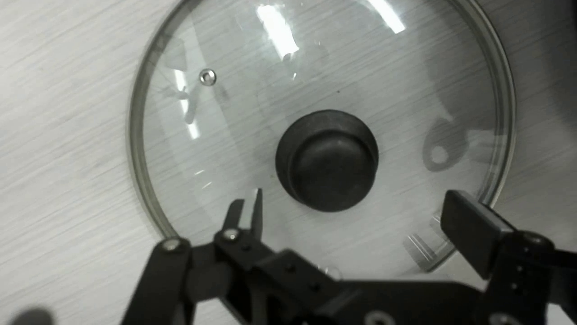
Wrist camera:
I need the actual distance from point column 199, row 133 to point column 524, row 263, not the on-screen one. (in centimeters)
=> The distance is about 19.7 cm.
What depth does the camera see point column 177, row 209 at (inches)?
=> Roughly 9.9 in from the viewpoint.
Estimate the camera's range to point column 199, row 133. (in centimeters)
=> Maybe 23.4 cm.
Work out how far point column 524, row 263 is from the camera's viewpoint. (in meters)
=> The camera is 0.096 m from point column 524, row 263.
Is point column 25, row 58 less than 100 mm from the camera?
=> no
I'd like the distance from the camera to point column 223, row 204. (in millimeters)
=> It's roughly 250 mm from the lens.
